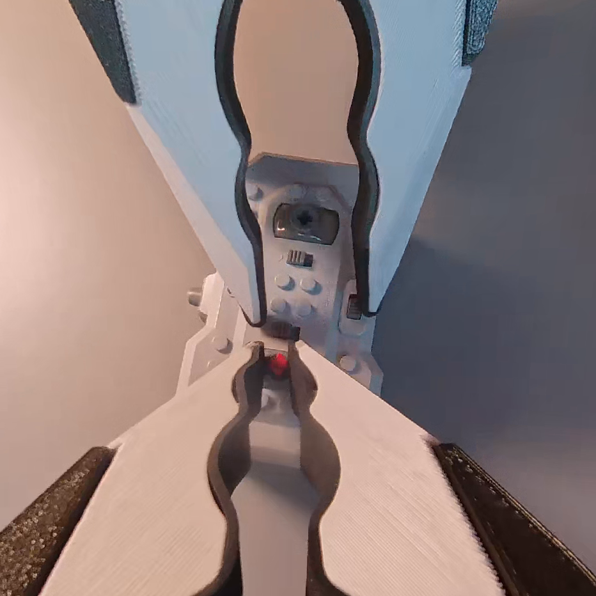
Range to point [362, 538] in cm? Leave out the unit. 7.3
Range to point [330, 147] in cm? Leave out the unit. 22.6
Range to point [343, 181] in cm? Leave out the unit. 17.9
